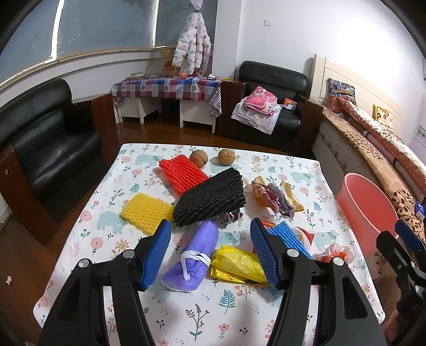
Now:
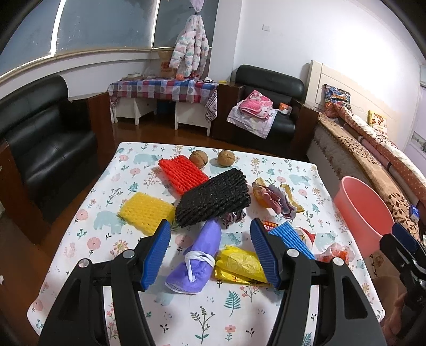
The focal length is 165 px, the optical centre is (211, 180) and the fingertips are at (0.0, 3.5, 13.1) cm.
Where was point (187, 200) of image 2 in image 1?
[185, 200]
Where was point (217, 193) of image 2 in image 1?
[213, 193]
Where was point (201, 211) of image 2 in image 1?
[197, 211]
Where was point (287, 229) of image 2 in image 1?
[283, 228]
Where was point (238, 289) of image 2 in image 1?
[233, 289]
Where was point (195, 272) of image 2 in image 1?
[190, 271]
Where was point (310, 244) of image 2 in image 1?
[308, 244]
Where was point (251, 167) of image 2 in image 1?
[252, 165]
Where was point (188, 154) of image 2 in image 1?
[189, 154]
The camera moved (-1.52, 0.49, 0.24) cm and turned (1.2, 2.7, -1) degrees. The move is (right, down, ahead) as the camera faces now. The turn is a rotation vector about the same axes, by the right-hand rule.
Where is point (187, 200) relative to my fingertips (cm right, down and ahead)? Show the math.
In image 1: (185, 200)
Lens distortion: too large to triangulate
Depth ≈ 21.9 cm
Right of the camera = (x − centre x) × depth / focal length = (187 − 211) × 21.9 / 165 = -3.2 cm
Down from the camera = (y − centre y) × depth / focal length = (200 − 180) × 21.9 / 165 = 2.7 cm
From the fingertips = (right, down, depth) − fingertips = (-3.2, 2.7, 21.9) − (0.0, 3.5, 13.1) = (-3.2, -0.8, 8.8) cm
If I closed now, would that point be between the fingertips? no
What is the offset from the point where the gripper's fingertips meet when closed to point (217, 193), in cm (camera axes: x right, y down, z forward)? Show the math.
In image 1: (213, 193)
Lens distortion: small
With the camera's turn undone = (213, 193) rotated by (-1.2, -2.7, 1) degrees = (205, 196)
Shift in x = 205 − 217 = -12 px
Pixels from centre = 205 − 211 = -6 px
Depth = (focal length × move right − pixels from centre × move ahead) / shift = (165 × (-1.52) − (-6) × 0.24) / (-12) = (-250.8 − (-1.44)) / (-12) = -249.36 / (-12) = 20.8 cm
Right of the camera = (x − centre x) × depth / focal length = (217 − 211) × 20.8 / 165 = 0.8 cm
Down from the camera = (y − centre y) × depth / focal length = (193 − 180) × 20.8 / 165 = 1.6 cm
From the fingertips = (right, down, depth) − fingertips = (0.8, 1.6, 20.8) − (0.0, 3.5, 13.1) = (0.8, -1.9, 7.7) cm
If I closed now, would that point be between the fingertips? no
